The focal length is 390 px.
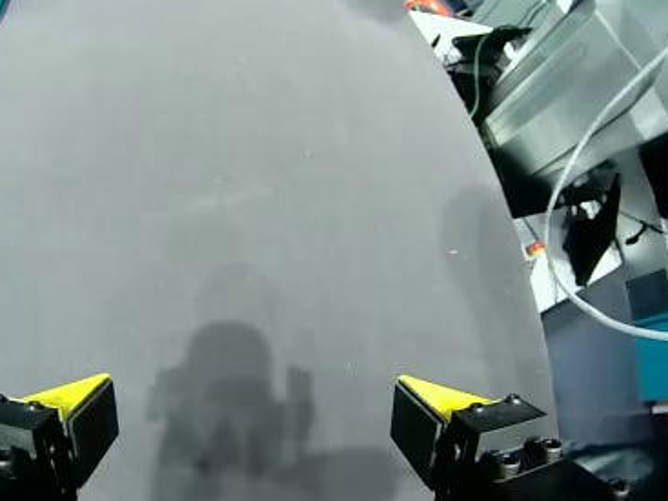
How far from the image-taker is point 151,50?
36.3 cm

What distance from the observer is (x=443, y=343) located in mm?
384

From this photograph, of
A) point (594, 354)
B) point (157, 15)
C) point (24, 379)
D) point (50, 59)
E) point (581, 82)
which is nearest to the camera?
point (24, 379)

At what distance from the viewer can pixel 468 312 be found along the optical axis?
40.6 cm

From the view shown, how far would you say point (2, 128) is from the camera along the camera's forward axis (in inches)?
10.86

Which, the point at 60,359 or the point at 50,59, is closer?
the point at 60,359

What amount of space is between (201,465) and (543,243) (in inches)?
31.40

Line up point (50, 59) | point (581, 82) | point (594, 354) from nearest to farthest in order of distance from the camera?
point (50, 59) < point (581, 82) < point (594, 354)

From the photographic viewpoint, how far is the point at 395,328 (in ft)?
1.21

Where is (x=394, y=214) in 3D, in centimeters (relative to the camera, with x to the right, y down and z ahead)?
(6.4, -3.8, 40.5)

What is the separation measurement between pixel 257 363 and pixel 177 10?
1.413 ft

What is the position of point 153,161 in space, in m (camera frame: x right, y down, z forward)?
(-0.169, -0.085, 0.329)

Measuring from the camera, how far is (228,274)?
32.7cm

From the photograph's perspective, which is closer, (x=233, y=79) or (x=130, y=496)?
(x=130, y=496)

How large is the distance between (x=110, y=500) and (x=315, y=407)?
201 mm

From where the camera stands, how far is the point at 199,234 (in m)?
0.33

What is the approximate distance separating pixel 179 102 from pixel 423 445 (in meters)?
0.38

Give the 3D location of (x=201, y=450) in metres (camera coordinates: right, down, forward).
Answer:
(-0.104, 0.168, 0.275)

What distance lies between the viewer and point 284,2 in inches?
17.86

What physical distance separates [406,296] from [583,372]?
5.562 feet

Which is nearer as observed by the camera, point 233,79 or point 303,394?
point 303,394

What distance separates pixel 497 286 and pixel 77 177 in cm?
46.8

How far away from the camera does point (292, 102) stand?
1.320ft
